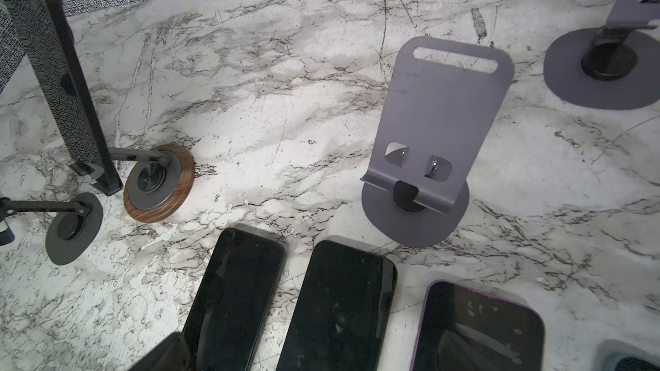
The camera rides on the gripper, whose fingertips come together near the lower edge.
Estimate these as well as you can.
Question: How should I move, left or right, to get my gripper in line with the black phone near x=223, y=326? Reply in plain English.
Answer: Pretty sure it's left.

Question: Distance the end effector must still advance to draw even with the black phone near x=223, y=326? Measure in cm. Reply in plain English.
Answer: About 9.2 cm along the axis.

